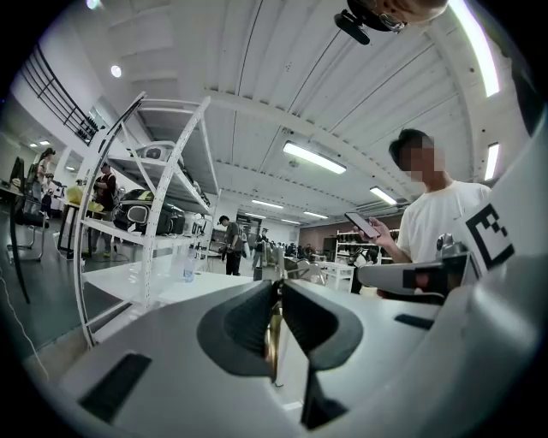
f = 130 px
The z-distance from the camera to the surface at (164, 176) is 52 cm.
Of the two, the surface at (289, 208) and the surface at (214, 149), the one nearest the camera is the surface at (214, 149).
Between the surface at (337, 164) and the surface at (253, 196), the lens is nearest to the surface at (337, 164).
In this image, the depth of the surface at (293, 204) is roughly 499 cm.
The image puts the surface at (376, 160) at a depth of 196 cm.
